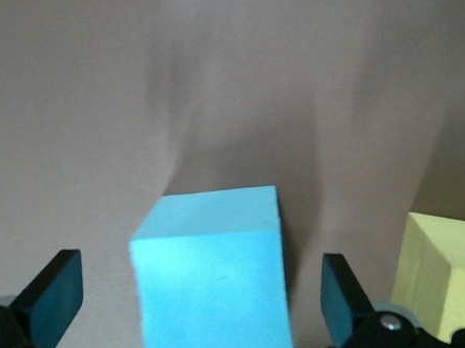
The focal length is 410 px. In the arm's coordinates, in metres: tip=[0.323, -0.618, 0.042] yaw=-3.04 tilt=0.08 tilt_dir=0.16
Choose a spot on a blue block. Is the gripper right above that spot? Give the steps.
Blue block: at (207, 260)
Spot straight below the gripper: (202, 274)
Gap right in the picture: about 0.004 m
Gap up in the picture: about 0.011 m
Picture right, in the arm's axes = (cos(yaw), sin(yaw)) = (cos(-3.04), sin(-3.04)) = (-0.995, -0.101)
Picture up, in the arm's axes = (-sin(yaw), cos(yaw)) = (0.101, -0.995)
Move = gap right * picture right + gap up * picture up = 0.004 * (-0.995, -0.101) + 0.011 * (0.101, -0.995) = (-0.003, -0.011) m
Target = tip + move = (0.323, -0.618) + (-0.003, -0.011) = (0.320, -0.629) m
Distance to move = sqrt((-0.003)^2 + (-0.011)^2) = 0.011 m
Lined up (within 0.02 m)? 0.011 < 0.02, so yes
